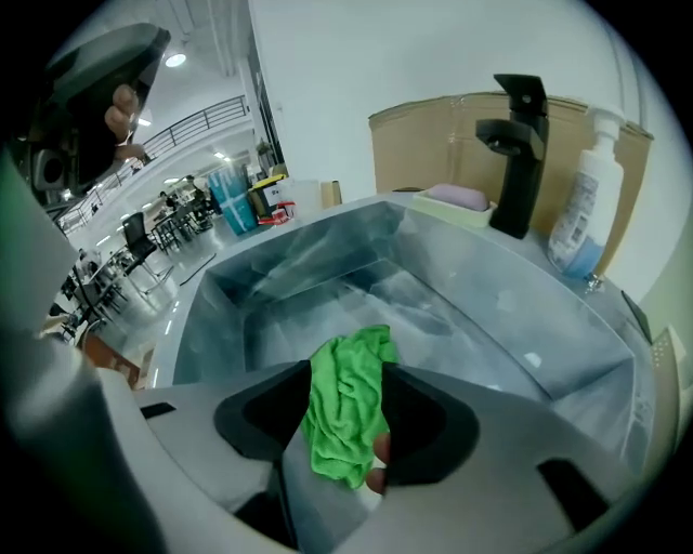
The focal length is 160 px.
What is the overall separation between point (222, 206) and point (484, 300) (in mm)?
2423

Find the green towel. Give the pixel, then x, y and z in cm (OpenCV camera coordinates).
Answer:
[347, 411], at (0.0, 13.4, 14.0)

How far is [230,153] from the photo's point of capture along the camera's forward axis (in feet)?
10.64

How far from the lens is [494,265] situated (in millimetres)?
154

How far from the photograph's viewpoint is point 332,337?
0.23 m

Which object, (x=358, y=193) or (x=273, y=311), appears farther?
(x=358, y=193)

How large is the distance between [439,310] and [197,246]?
329.0 centimetres

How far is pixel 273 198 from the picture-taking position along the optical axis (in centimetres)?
166.0

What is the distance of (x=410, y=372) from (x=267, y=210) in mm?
2134

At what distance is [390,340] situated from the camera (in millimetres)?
196

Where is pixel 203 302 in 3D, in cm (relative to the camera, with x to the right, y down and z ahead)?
(-19.0, 2.9, 17.2)

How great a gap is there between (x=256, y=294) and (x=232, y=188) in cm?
209.6

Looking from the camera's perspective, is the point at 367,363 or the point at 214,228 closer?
the point at 367,363

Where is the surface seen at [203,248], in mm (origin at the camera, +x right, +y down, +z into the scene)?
(-2156, -479, 1945)

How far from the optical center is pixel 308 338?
0.24 metres

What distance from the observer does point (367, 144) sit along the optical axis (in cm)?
45.4

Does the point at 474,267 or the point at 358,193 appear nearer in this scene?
the point at 474,267

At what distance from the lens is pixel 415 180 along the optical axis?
0.36m
